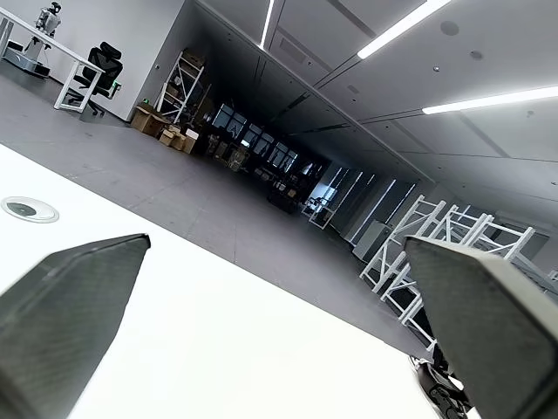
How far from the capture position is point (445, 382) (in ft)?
1.746

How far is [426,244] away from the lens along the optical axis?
8.2 cm

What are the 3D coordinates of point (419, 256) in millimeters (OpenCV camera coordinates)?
(46, 10, 86)

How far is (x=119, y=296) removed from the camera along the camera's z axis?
82 millimetres

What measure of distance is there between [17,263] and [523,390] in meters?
0.367

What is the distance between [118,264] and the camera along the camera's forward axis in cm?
7.9

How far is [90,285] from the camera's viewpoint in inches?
2.60

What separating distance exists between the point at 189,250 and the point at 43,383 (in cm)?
43.8

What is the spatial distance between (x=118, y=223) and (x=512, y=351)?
1.567 ft

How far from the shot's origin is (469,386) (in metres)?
0.061

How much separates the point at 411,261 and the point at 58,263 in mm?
100

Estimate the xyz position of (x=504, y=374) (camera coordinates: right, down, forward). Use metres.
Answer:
(0.045, 0.030, 0.052)

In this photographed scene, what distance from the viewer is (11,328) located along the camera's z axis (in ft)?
0.148

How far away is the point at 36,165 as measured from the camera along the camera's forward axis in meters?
0.437

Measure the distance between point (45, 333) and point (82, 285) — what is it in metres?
0.013

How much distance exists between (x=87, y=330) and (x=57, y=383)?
0.012 meters

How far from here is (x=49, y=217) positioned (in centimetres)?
34.5

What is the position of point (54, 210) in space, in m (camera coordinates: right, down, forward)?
(-0.305, -0.019, 0.360)
